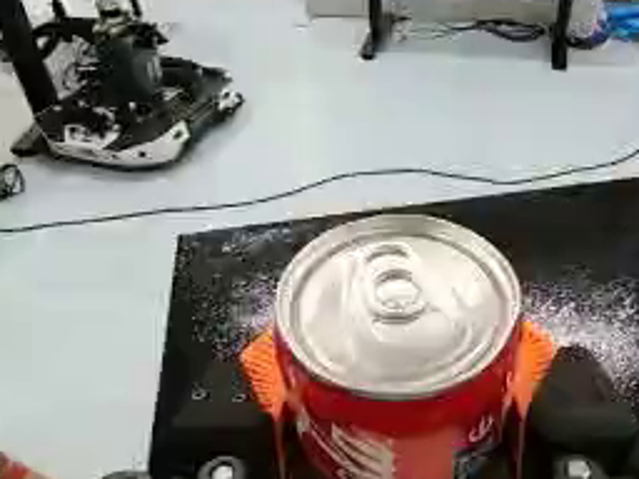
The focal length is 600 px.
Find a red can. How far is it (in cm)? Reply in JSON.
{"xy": [398, 303], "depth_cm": 13.9}
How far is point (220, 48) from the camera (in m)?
2.90
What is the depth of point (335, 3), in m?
3.21
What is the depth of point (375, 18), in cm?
278.6
